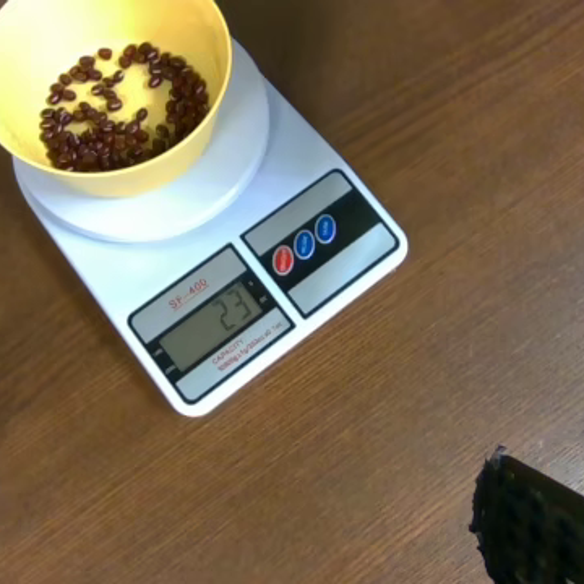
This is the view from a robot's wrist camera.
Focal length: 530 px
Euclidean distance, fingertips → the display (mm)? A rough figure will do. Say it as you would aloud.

One hundred seventy-nine millimetres

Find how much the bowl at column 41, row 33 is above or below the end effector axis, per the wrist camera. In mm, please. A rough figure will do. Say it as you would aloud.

Up seventy-four millimetres

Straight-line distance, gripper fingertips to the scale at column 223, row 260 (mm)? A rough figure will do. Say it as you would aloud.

One hundred eighty-nine millimetres

